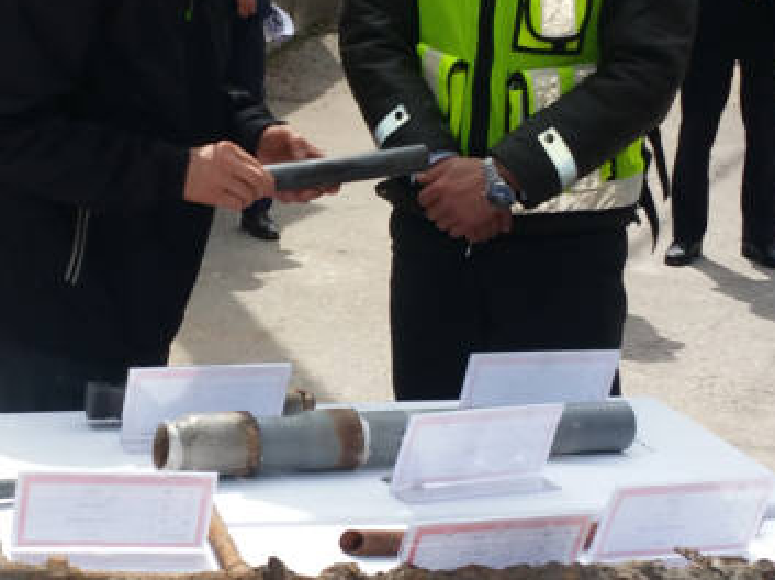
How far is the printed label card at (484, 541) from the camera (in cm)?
192.3
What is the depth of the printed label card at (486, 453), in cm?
217.8
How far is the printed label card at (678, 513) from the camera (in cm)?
202.9
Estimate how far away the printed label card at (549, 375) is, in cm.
247.9
